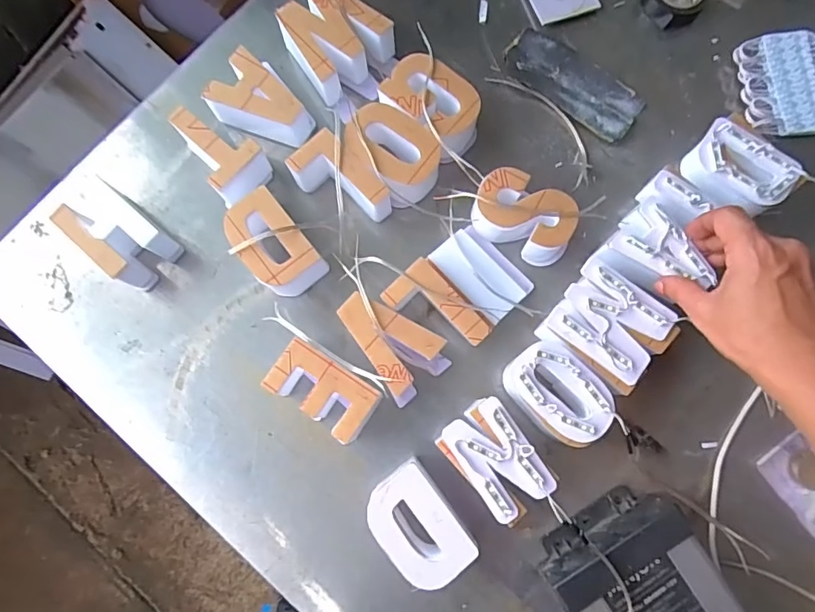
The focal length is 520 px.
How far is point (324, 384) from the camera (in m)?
0.40
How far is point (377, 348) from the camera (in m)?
0.41
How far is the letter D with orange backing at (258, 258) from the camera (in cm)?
44.7
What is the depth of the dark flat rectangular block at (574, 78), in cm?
49.6
